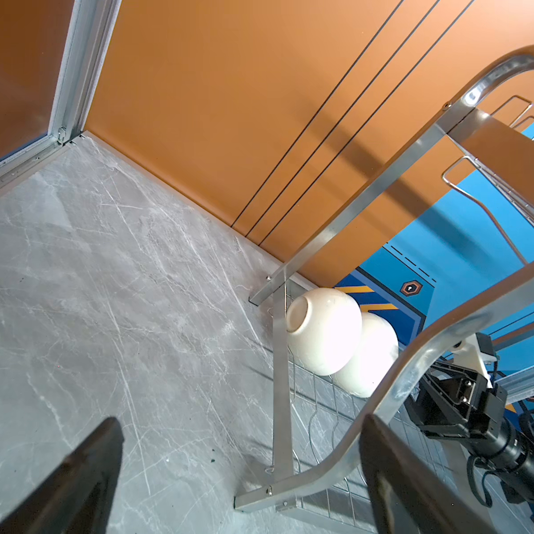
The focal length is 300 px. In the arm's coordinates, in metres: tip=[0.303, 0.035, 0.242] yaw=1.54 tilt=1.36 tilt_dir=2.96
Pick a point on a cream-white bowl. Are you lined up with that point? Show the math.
Cream-white bowl: pixel (322, 316)
Where the gripper would land if lowered vertically: below the picture
Offset right in the picture ~ 0.196 m
Offset up in the picture ~ 0.203 m
Picture right, in the arm's axes = (cos(yaw), sin(yaw)) = (cos(1.54), sin(1.54)) = (0.031, 1.000)
Picture up, in the arm's axes = (-sin(yaw), cos(yaw)) = (-1.000, 0.031)
Move = offset right * picture right + offset up * picture up = 0.196 * (0.031, 1.000) + 0.203 * (-1.000, 0.031) = (-0.197, 0.202) m
New position = tip + move = (0.303, 0.035) + (-0.197, 0.202) = (0.106, 0.237) m
Length of the move = sqrt((-0.197)**2 + 0.202**2) = 0.282 m
Lined up (within 0.02 m)? 0.282 >= 0.02, so no
